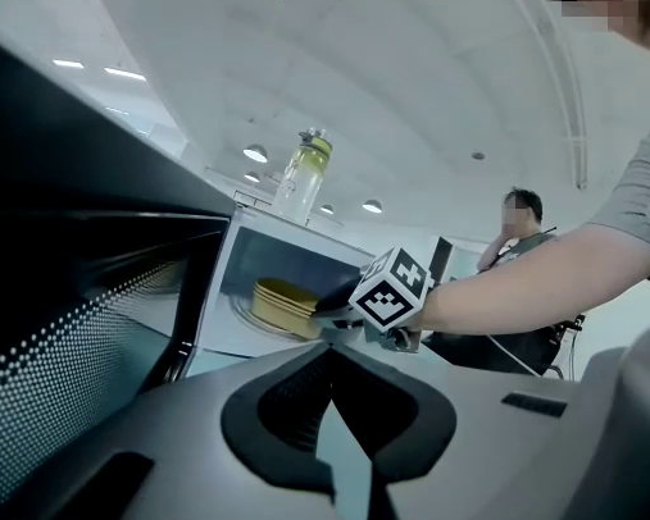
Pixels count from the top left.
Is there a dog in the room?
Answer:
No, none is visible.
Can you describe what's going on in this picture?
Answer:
Someone is reaching in from the right with a device bearing a cube of black-and-white square markers, holding it near some yellow dishes inside an open microwave-like box. A clear bottle with a green top stands on the box, and another person sits in the background. The black jaws of a gripper fill the bottom of the view.
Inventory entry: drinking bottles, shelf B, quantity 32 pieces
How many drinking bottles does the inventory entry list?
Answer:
The entry lists 32 pieces.
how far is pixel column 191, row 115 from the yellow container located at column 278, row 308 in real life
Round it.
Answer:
4.2 m
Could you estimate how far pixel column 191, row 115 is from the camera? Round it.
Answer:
2.6 m
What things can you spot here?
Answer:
I can see a clear bottle with a green top, yellow dishes, a white box with an open door, a cube with black-and-white markers, a black gripper, ceiling lights and two people.
